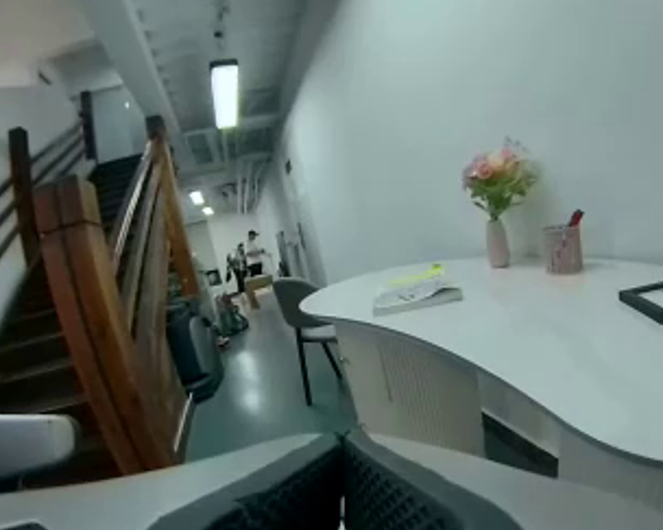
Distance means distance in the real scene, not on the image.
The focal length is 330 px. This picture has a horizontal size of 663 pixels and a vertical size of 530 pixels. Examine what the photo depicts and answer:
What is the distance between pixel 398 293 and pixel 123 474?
1.093 meters

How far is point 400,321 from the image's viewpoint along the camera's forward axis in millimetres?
616

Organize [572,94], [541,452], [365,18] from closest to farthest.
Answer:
[572,94] → [541,452] → [365,18]

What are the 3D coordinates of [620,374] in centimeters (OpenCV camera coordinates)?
(28.6, 10.7, 25.3)

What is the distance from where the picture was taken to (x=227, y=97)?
2.715 m

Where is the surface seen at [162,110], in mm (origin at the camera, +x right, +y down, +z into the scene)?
(-1661, -1522, 2901)

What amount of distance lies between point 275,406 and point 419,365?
58.53 inches

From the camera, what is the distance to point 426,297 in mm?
670

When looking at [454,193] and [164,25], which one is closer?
[454,193]

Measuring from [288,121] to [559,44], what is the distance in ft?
10.590

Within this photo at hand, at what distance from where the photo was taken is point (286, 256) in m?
4.749

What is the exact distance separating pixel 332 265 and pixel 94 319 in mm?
2325

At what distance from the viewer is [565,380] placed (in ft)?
0.918

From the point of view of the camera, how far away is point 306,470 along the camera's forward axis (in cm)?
8.6

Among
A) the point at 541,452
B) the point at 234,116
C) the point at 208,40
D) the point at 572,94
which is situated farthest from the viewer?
the point at 234,116

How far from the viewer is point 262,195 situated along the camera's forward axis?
16.076 ft

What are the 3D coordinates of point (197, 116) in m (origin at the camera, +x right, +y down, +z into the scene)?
(-1.589, -1.756, 3.599)

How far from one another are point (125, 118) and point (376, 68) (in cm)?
470.2

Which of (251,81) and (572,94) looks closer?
(572,94)

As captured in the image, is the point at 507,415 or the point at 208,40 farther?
the point at 208,40

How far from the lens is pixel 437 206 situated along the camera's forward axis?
50.43 inches

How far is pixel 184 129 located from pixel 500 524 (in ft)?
14.858

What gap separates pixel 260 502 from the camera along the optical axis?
6.9 centimetres
